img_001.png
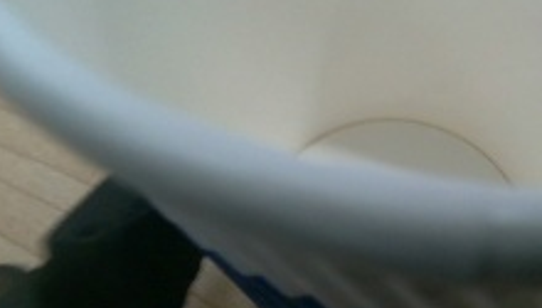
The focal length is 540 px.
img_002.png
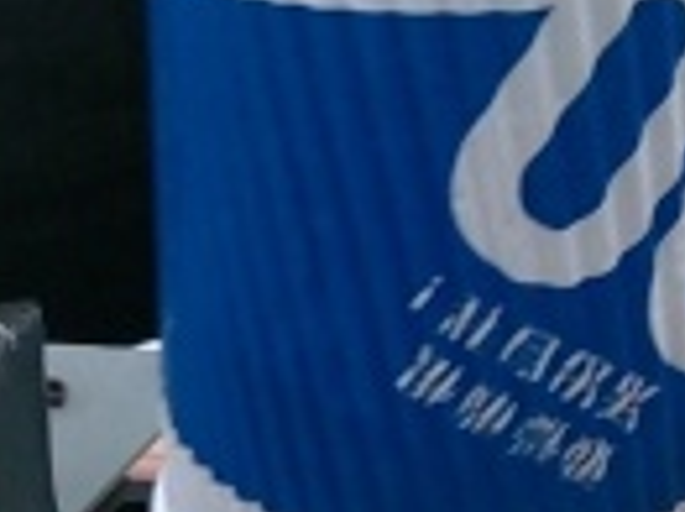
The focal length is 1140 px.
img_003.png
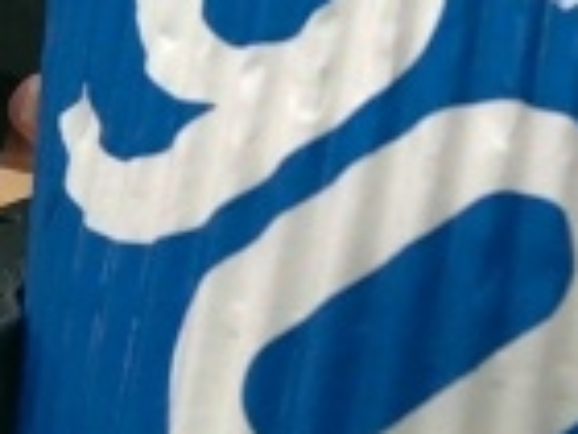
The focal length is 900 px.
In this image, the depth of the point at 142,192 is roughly 62 millimetres.
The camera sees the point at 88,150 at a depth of 65 millimetres.
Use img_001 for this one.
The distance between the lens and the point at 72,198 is 135 millimetres.
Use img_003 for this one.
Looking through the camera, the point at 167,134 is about 61 millimetres away.
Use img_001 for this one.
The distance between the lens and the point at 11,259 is 128 millimetres.
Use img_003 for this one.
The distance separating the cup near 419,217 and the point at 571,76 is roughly 13 millimetres.
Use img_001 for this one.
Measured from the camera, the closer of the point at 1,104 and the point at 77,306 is the point at 77,306.
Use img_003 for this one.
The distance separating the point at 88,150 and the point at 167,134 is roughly 7 millimetres.
